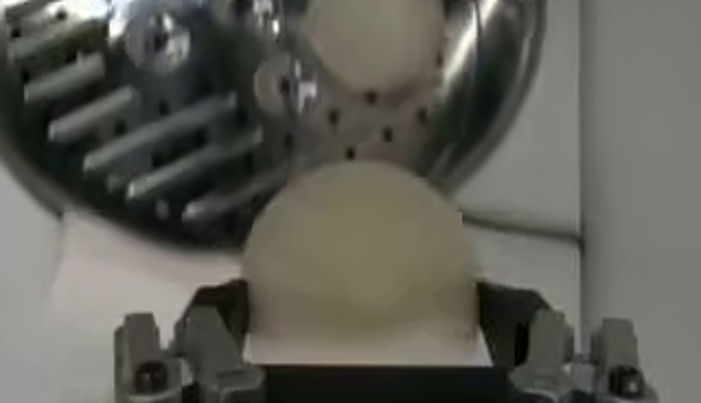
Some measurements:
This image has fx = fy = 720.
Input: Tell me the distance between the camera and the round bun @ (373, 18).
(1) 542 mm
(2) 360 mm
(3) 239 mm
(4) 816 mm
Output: 2
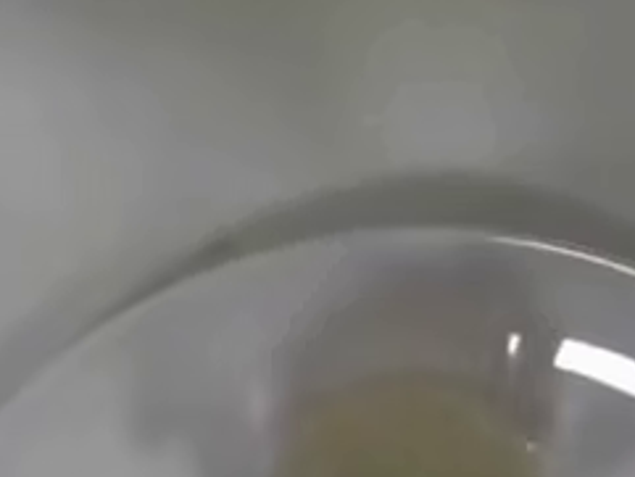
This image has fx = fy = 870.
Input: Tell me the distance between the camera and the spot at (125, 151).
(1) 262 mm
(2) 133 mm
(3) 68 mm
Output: 1
